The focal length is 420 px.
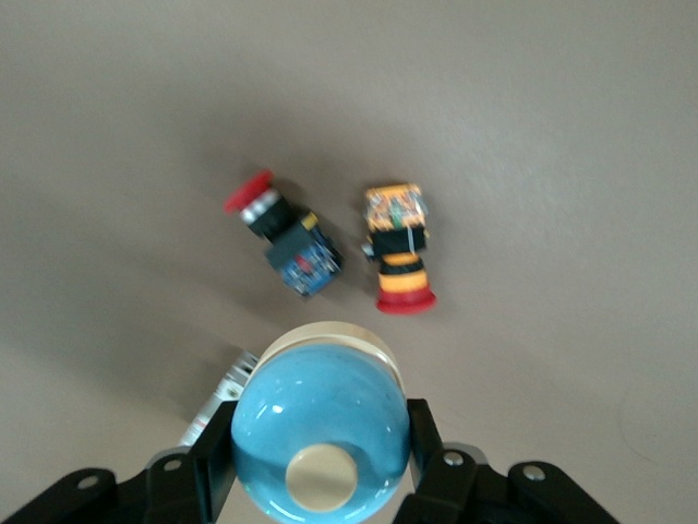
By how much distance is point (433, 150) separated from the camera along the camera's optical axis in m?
0.26

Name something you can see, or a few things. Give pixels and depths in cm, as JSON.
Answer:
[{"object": "blue bell", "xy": [320, 431], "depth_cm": 11.8}]

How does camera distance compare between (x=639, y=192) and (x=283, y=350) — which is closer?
(x=283, y=350)

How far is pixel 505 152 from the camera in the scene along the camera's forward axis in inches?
10.11

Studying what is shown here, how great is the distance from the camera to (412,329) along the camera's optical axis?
29.4cm

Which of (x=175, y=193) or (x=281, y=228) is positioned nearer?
(x=281, y=228)

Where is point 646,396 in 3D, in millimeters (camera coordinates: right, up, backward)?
(204, -92, -289)

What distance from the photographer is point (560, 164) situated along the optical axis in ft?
0.84

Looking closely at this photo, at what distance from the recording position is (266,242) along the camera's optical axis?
287 millimetres

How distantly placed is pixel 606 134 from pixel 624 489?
0.26 m

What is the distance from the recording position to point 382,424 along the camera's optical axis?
123 mm

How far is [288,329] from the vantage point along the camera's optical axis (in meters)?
0.30

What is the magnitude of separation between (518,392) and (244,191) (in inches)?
9.09

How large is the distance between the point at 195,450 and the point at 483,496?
79 millimetres

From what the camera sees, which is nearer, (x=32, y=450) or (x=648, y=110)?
(x=648, y=110)

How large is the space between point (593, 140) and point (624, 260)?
79 mm

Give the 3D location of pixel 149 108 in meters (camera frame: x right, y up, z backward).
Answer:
(-0.130, 0.100, -0.270)

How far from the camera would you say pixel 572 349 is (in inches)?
11.26
